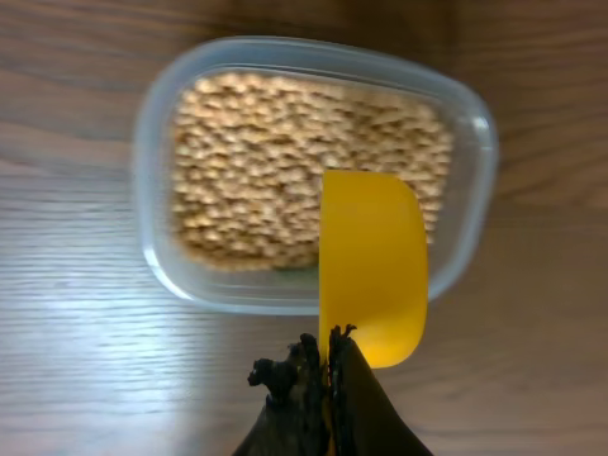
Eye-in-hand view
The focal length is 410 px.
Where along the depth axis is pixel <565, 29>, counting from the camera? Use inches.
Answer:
10.1 in
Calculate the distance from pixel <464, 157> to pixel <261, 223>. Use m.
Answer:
0.106 m
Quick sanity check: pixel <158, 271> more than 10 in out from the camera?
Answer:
no
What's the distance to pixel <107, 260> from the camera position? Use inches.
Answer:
9.5 in
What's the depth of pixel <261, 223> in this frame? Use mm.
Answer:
205 mm
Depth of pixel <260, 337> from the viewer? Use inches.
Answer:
11.2 in
